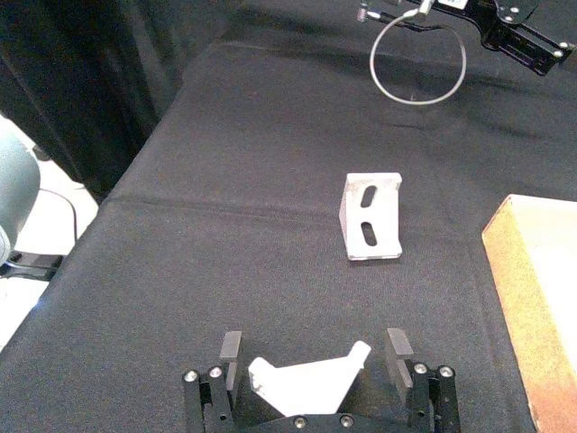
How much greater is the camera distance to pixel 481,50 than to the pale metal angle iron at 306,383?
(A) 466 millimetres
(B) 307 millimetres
B
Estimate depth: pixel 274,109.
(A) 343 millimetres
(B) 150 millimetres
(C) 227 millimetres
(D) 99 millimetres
A
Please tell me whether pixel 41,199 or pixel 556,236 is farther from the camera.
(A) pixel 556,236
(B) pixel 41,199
B
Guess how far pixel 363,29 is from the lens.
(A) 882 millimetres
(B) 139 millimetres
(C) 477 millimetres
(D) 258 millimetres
C
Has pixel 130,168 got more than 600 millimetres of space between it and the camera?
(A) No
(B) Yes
A
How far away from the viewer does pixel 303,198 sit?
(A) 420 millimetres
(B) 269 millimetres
B
